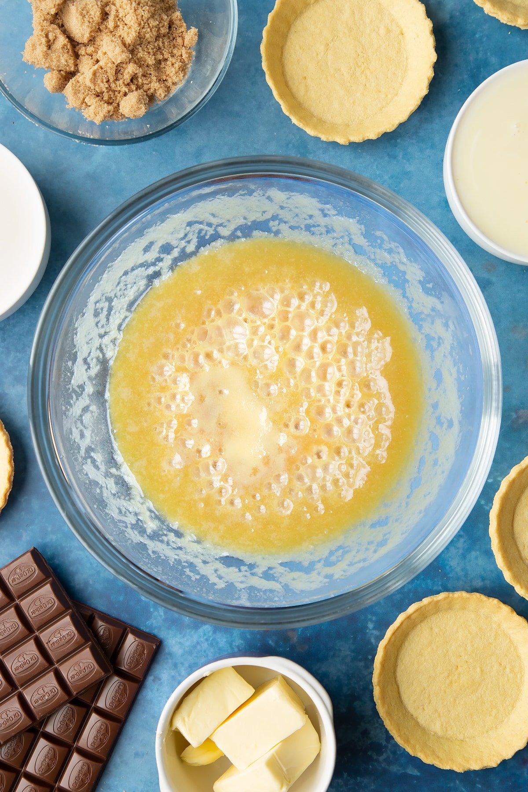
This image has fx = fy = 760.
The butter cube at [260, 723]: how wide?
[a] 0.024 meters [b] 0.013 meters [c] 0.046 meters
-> a
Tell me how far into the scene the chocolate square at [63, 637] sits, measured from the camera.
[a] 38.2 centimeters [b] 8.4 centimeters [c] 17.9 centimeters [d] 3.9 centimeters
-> a
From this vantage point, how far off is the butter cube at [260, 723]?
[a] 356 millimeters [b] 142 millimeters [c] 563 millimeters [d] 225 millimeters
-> a
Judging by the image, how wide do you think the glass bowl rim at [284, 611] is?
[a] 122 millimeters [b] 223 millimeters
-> b
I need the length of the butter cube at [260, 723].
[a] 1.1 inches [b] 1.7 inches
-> b
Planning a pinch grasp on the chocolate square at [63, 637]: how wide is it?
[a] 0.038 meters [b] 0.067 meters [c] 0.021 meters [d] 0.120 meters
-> c
